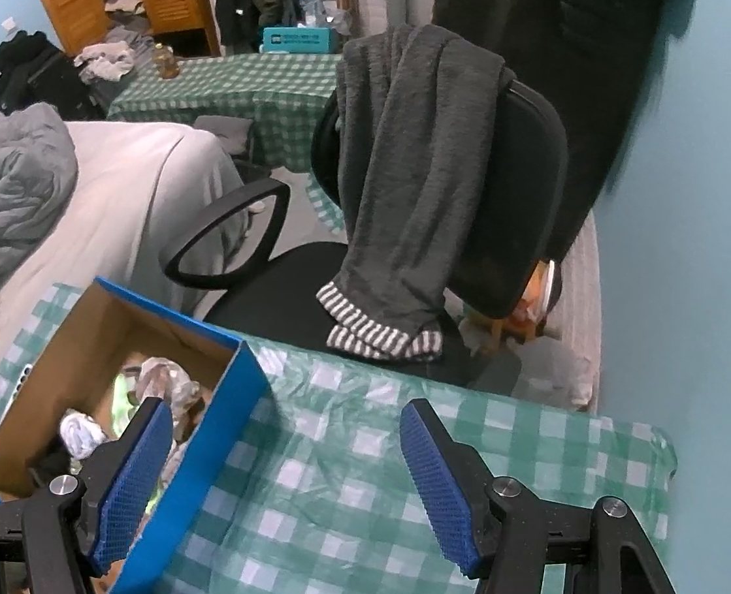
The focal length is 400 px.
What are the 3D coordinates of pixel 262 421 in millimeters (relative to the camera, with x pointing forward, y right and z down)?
(427, -112, 140)

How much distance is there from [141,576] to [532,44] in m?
1.07

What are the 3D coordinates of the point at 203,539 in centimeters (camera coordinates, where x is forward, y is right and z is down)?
(35.0, -16.2, 26.3)

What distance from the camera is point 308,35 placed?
5.437ft

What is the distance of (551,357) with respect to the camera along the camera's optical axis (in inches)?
31.48

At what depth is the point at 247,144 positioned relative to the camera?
147.3cm

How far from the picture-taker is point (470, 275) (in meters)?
0.64

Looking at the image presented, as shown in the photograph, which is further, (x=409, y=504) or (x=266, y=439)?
(x=266, y=439)

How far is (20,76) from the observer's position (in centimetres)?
115.0

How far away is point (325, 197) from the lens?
5.203ft

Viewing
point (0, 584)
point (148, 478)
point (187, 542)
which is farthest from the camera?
point (187, 542)

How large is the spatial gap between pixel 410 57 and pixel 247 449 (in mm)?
559

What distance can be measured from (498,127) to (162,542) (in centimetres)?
64.0

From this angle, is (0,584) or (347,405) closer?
(0,584)

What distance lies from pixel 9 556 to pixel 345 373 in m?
0.41

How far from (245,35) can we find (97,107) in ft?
2.90

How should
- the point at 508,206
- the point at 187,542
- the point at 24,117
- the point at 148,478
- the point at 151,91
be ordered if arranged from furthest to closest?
the point at 151,91 > the point at 24,117 > the point at 508,206 > the point at 187,542 > the point at 148,478

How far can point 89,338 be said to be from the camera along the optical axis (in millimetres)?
412

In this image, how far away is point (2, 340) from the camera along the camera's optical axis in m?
0.73

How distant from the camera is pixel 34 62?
1.21 meters

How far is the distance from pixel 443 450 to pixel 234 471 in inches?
14.36

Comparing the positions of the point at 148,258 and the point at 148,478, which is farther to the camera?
the point at 148,258

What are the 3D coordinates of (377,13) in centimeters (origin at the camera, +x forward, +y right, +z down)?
(198.1, 15.6, -168.0)
